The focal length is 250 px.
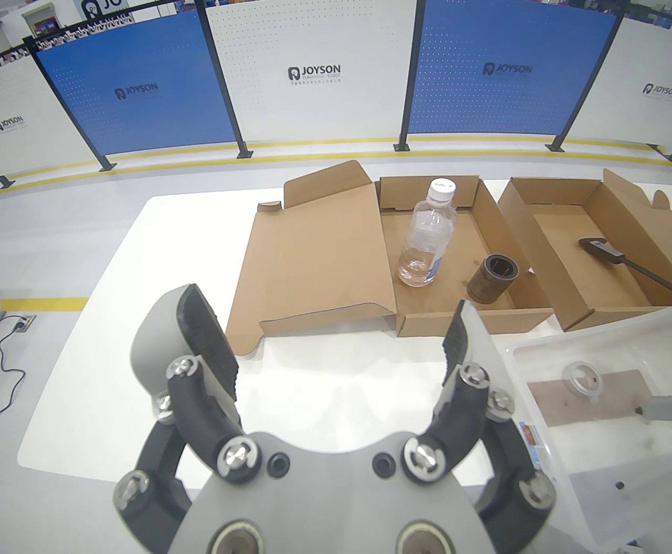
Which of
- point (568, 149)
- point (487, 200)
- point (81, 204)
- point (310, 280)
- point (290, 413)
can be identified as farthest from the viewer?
point (568, 149)

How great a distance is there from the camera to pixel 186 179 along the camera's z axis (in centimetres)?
213.0

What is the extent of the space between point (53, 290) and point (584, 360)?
2.386m

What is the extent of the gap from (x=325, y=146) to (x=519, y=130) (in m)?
1.762

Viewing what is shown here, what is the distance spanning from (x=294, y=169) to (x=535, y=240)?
6.663 feet

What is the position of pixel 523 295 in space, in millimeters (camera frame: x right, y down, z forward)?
(308, 11, 389)

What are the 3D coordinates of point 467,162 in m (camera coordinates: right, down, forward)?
(1.158, -1.063, 2.067)

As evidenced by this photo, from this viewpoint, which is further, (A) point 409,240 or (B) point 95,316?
(B) point 95,316

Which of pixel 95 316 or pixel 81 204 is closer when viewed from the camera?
pixel 95 316

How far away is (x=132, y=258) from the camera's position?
517 millimetres

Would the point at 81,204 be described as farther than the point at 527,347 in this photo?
Yes

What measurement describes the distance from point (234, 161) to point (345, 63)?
47.33 inches

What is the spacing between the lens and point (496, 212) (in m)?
0.454

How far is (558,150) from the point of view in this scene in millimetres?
2154

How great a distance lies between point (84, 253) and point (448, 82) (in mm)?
2974

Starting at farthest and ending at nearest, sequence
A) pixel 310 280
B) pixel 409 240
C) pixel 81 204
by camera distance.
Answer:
pixel 81 204 → pixel 310 280 → pixel 409 240

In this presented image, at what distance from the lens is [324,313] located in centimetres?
32.9

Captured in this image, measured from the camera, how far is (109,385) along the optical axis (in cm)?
36.7

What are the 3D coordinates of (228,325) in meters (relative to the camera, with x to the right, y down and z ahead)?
(-0.167, 0.061, 0.410)

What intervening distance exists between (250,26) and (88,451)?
8.082 ft

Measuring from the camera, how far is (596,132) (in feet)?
6.797

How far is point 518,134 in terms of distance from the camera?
2.188 metres

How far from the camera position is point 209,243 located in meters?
0.528
